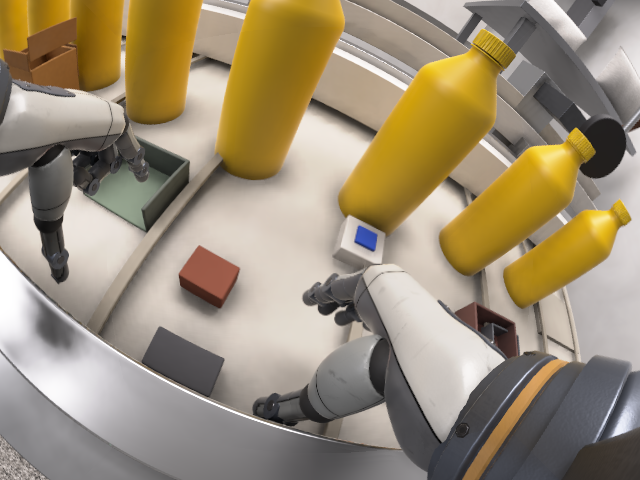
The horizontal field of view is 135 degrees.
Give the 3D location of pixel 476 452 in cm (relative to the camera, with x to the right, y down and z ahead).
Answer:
(3.6, 4.9, 4.2)

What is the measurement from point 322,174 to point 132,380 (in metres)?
0.400

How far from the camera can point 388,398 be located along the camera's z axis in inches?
3.00

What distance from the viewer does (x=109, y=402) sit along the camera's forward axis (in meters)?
0.069

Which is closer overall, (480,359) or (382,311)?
(480,359)

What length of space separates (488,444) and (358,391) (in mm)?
55

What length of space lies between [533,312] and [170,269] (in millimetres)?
721

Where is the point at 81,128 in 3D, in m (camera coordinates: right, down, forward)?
(-0.129, -0.060, 0.097)

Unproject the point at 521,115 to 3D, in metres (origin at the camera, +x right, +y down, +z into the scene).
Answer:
(0.556, -0.344, 0.549)

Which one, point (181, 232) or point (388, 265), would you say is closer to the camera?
point (388, 265)

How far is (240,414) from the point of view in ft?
0.295

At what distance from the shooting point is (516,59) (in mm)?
2069

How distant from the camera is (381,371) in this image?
86mm

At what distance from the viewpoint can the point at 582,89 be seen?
725mm

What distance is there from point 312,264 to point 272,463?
0.258 meters

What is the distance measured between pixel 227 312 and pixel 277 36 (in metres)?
0.280

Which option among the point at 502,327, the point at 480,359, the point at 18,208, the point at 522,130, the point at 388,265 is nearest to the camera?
the point at 480,359

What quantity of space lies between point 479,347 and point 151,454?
123 millimetres

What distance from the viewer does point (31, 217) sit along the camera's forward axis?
200 millimetres

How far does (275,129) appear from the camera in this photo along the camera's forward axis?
306mm

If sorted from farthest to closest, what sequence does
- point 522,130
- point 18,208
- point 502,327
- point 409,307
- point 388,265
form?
1. point 522,130
2. point 502,327
3. point 18,208
4. point 388,265
5. point 409,307

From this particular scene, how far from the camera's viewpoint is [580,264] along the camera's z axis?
340 millimetres

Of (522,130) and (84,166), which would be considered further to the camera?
(522,130)
